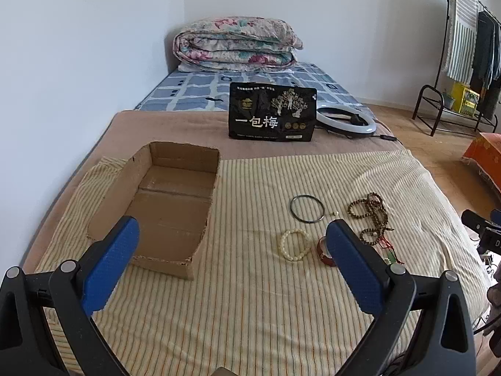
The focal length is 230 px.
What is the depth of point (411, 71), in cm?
159.7
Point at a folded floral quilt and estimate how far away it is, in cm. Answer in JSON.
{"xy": [234, 43], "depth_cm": 118.6}
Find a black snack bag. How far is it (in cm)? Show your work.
Location: (272, 111)
Endpoints: (228, 110), (316, 113)
Apparent size = √((316 − 228)² + (113 − 110)²) = 88 px
Physical size ≈ 23.8 cm
Depth = focal length × physical size ÷ apparent size = 230 × 23.8 ÷ 88 = 62.2 cm
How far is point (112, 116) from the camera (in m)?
0.68
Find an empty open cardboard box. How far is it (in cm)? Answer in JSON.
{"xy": [170, 206], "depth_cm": 40.3}
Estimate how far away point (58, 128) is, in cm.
42.2
